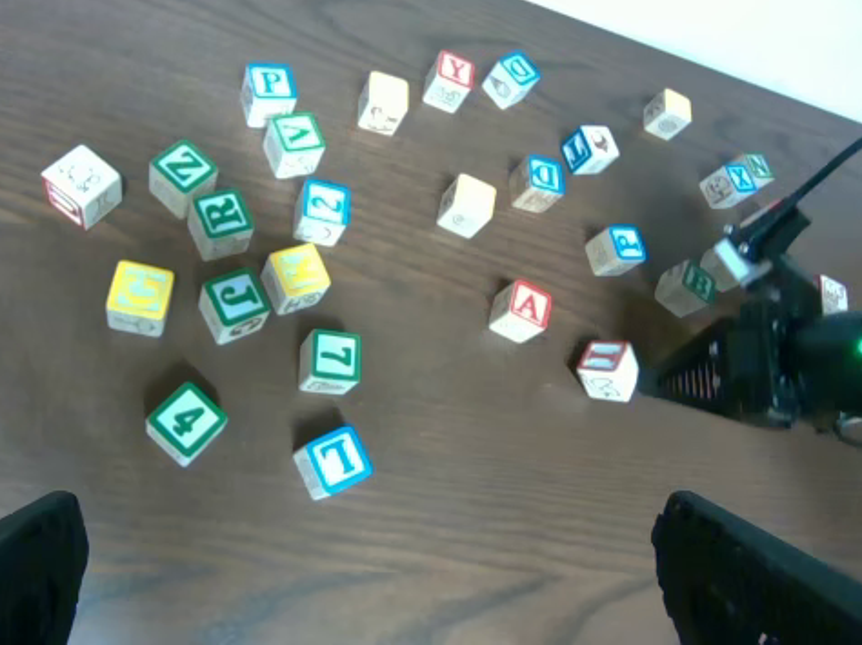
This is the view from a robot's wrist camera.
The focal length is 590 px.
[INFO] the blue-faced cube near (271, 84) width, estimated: 3.7 cm.
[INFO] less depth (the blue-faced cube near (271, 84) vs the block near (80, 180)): The block.
